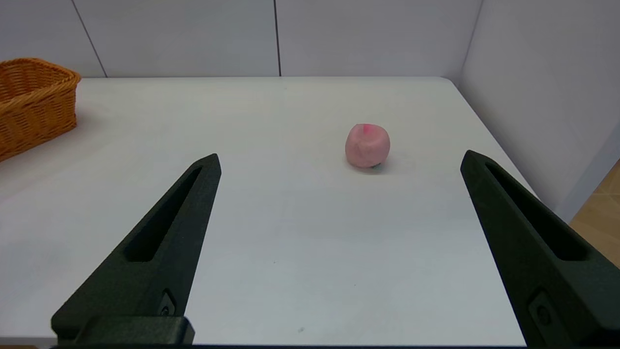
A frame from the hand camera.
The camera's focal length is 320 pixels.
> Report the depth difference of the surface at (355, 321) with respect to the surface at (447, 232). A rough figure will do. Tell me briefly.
Roughly -7 cm.
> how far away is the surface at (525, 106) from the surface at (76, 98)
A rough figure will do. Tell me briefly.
79 cm or so.
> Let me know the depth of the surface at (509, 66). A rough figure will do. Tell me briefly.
Somewhere near 49 cm.
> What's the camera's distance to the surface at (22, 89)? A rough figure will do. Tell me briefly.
Roughly 57 cm from the viewpoint.
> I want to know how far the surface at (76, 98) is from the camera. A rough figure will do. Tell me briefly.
It's roughly 62 cm from the lens.
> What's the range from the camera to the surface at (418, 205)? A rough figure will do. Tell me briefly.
36 cm or so.
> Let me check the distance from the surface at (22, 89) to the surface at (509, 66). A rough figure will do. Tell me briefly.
Just about 84 cm.
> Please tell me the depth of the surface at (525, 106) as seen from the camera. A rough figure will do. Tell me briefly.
That's 45 cm.
